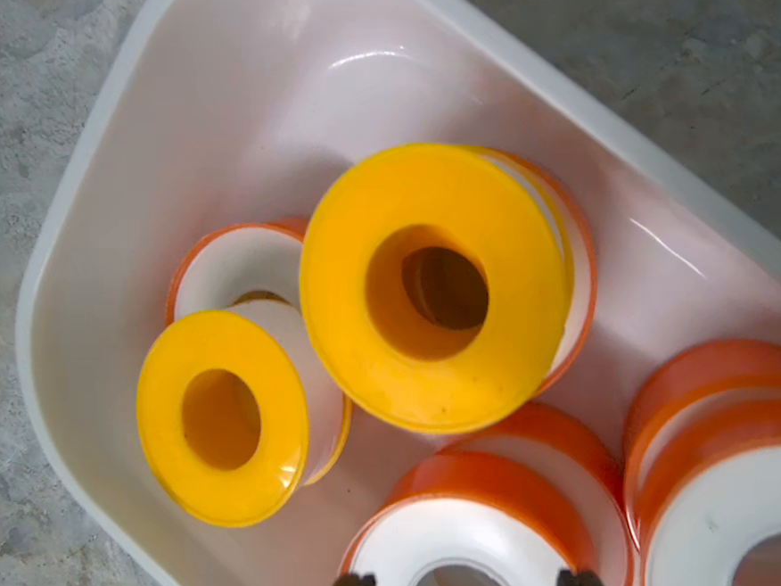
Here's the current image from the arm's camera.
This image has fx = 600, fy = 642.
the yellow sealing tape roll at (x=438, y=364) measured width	6.2 cm
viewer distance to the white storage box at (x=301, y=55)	19.0 cm
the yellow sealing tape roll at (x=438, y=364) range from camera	13.4 cm
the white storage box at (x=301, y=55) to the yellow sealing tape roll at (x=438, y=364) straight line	10.9 cm
